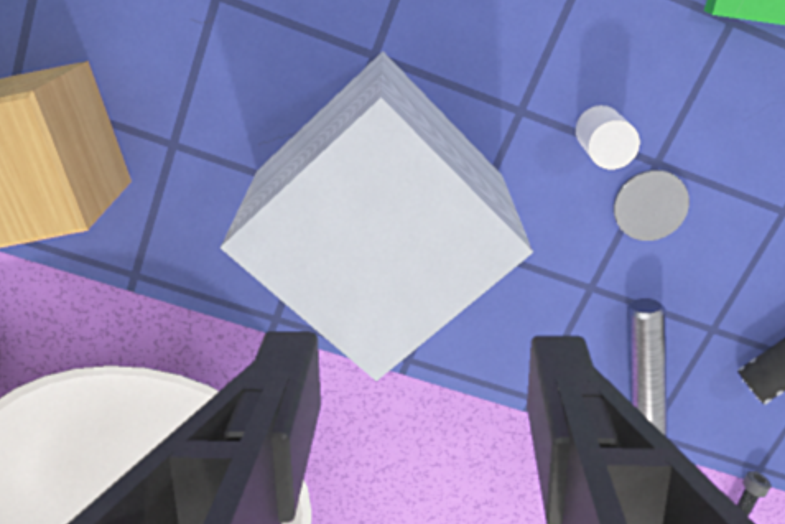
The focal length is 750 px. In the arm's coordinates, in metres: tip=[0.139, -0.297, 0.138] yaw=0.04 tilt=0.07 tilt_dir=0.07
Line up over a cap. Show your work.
Cap: pixel (608, 137)
Where the gripper would land: (414, 241)
Offset right in the picture ≈ 0.058 m
Offset up in the picture ≈ 0.015 m
Picture right, in the arm's axes = (cos(yaw), sin(yaw)) = (cos(0.04), sin(0.04)) = (0.999, 0.040)
Picture up, in the arm's axes = (-sin(yaw), cos(yaw)) = (-0.040, 0.999)
Move = offset right × picture right + offset up × picture up = 0.058 × (0.999, 0.040) + 0.015 × (-0.040, 0.999) = (0.057, 0.017) m
Goal = tip + move = (0.139, -0.297) + (0.057, 0.017) = (0.196, -0.280) m
Distance to move = √(0.057² + 0.017²) = 0.059 m
Lined up already (within 0.02 m)? 0.059 ≥ 0.02, so no
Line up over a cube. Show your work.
Cube: pixel (377, 221)
Where the gripper would land: (414, 241)
Offset right in the picture ≈ -0.009 m
Offset up in the picture ≈ 0.005 m
Picture right, in the arm's axes = (cos(yaw), sin(yaw)) = (cos(0.04), sin(0.04)) = (0.999, 0.040)
Picture up, in the arm's axes = (-sin(yaw), cos(yaw)) = (-0.040, 0.999)
Move = offset right × picture right + offset up × picture up = -0.009 × (0.999, 0.040) + 0.005 × (-0.040, 0.999) = (-0.009, 0.005) m
Goal = tip + move = (0.139, -0.297) + (-0.009, 0.005) = (0.130, -0.292) m
Distance to move = √((-0.009)² + 0.005²) = 0.010 m
Lined up already (within 0.02 m)? 0.010 < 0.02, so yes
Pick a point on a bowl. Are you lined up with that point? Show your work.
Bowl: pixel (69, 458)
Where the gripper would land: (414, 241)
Offset right in the picture ≈ -0.123 m
Offset up in the picture ≈ -0.110 m
Picture right, in the arm's axes = (cos(yaw), sin(yaw)) = (cos(0.04), sin(0.04)) = (0.999, 0.040)
Picture up, in the arm's axes = (-sin(yaw), cos(yaw)) = (-0.040, 0.999)
Move = offset right × picture right + offset up × picture up = -0.123 × (0.999, 0.040) + (-0.110) × (-0.040, 0.999) = (-0.118, -0.115) m
Goal = tip + move = (0.139, -0.297) + (-0.118, -0.115) = (0.021, -0.412) m
Distance to move = √((-0.118)² + (-0.115)²) = 0.165 m
Lined up (within 0.02 m)? 0.165 ≥ 0.02, so no
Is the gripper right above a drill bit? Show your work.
Drill bit: pixel (649, 360)
Where the gripper would land: (414, 241)
Offset right in the picture ≈ 0.081 m
Offset up in the picture ≈ -0.066 m
Picture right, in the arm's axes = (cos(yaw), sin(yaw)) = (cos(0.04), sin(0.04)) = (0.999, 0.040)
Picture up, in the arm's axes = (-sin(yaw), cos(yaw)) = (-0.040, 0.999)
Move = offset right × picture right + offset up × picture up = 0.081 × (0.999, 0.040) + (-0.066) × (-0.040, 0.999) = (0.084, -0.063) m
Goal = tip + move = (0.139, -0.297) + (0.084, -0.063) = (0.223, -0.360) m
Distance to move = √(0.084² + (-0.063)²) = 0.105 m
Lined up (within 0.02 m)? 0.105 ≥ 0.02, so no
